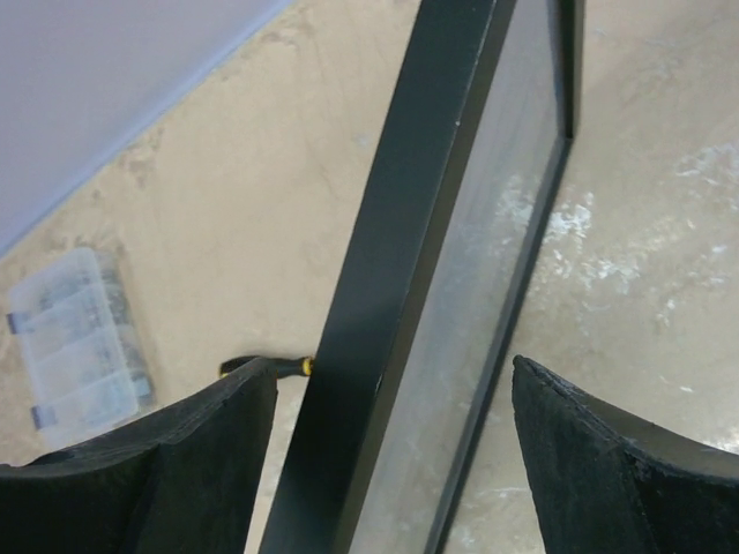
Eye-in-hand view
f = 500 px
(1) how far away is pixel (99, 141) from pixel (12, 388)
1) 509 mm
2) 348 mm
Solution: 2
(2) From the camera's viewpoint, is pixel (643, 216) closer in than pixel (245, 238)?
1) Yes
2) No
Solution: 1
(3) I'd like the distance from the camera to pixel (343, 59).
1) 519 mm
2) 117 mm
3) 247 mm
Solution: 1
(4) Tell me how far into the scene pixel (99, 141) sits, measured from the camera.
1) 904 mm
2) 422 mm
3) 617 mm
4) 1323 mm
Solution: 3
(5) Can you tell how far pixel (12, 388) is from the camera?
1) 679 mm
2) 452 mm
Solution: 1
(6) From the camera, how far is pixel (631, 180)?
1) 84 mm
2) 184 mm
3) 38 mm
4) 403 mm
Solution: 4
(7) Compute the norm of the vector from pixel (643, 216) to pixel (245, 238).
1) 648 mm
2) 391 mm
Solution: 2
